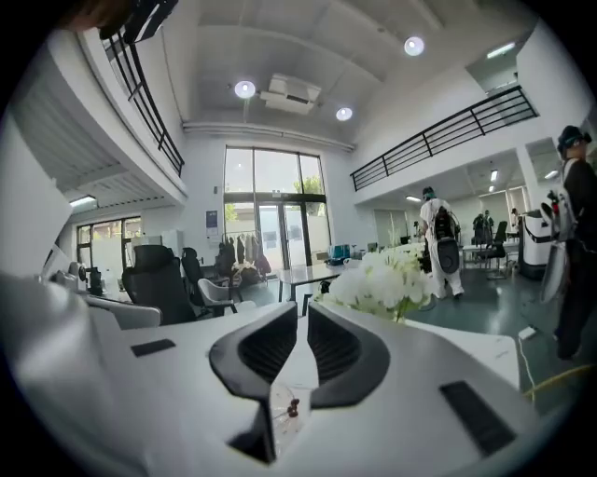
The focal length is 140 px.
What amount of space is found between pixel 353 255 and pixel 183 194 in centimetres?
525.3

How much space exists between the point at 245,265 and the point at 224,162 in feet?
10.472

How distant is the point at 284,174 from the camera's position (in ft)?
15.556

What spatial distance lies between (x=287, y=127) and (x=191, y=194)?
3836 millimetres

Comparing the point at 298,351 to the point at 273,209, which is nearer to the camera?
the point at 298,351

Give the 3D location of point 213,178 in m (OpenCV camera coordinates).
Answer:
(-2.599, -1.663, 3.530)

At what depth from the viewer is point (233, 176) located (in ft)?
13.098

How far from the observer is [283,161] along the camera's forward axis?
476.7 cm

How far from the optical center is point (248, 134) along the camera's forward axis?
12.977 ft

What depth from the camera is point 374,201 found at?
5430 mm

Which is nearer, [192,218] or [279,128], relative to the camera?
[192,218]

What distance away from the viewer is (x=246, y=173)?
4.180 metres

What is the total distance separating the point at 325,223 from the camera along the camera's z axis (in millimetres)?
5115

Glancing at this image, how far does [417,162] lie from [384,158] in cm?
121.6

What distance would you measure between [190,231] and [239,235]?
4.372ft

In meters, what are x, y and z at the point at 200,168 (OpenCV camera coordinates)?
(-3.015, -1.986, 3.378)

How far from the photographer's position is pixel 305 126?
4.521 metres

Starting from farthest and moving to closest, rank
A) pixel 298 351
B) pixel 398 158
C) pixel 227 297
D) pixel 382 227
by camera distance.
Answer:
pixel 382 227 → pixel 398 158 → pixel 227 297 → pixel 298 351

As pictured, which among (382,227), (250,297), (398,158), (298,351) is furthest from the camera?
(382,227)

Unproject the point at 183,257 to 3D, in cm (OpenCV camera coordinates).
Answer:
(-167.3, 31.0, 161.9)

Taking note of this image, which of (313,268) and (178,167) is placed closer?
(313,268)

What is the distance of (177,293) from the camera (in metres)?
0.799

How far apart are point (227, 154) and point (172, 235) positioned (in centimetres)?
301.9
